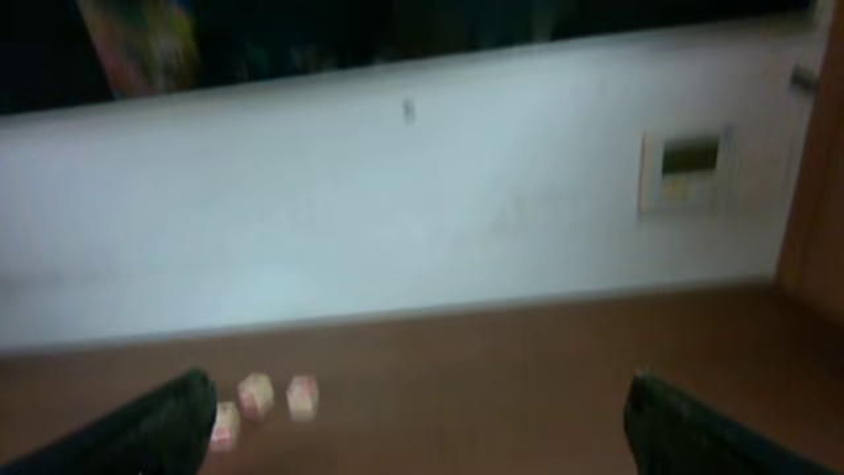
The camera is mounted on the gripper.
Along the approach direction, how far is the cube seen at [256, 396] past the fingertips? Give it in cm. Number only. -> 26.1
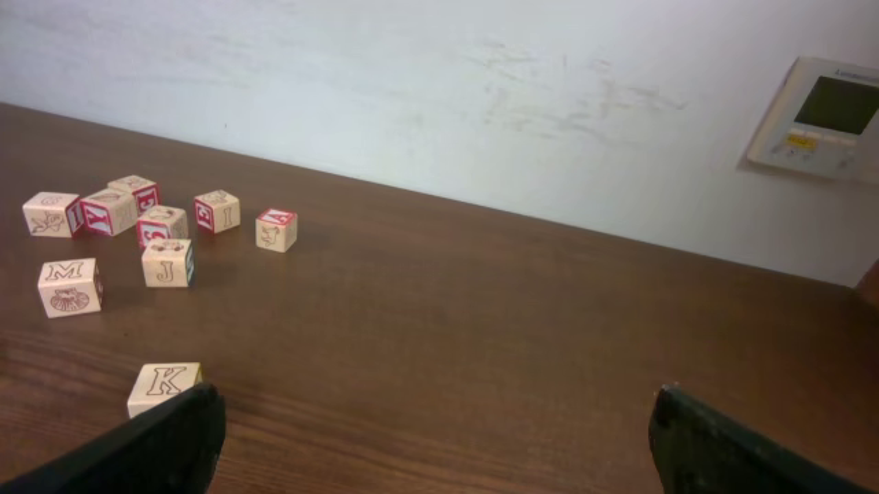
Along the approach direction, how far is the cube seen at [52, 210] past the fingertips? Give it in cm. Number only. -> 28.5
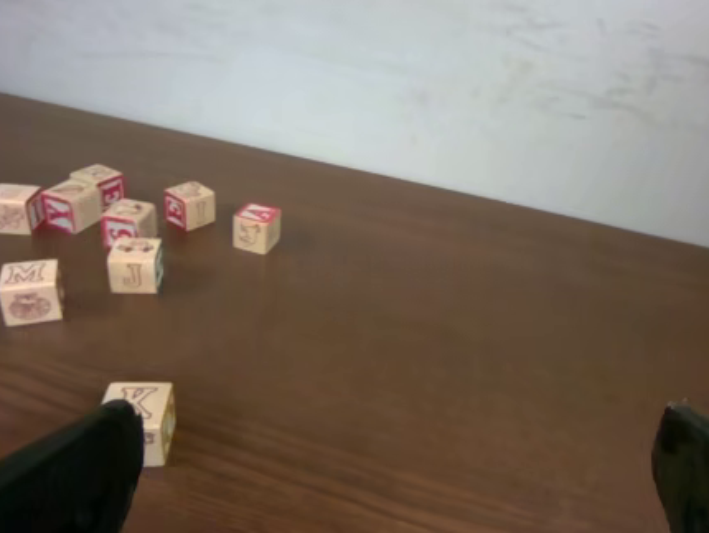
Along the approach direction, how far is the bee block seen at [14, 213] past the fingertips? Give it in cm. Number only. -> 30.7
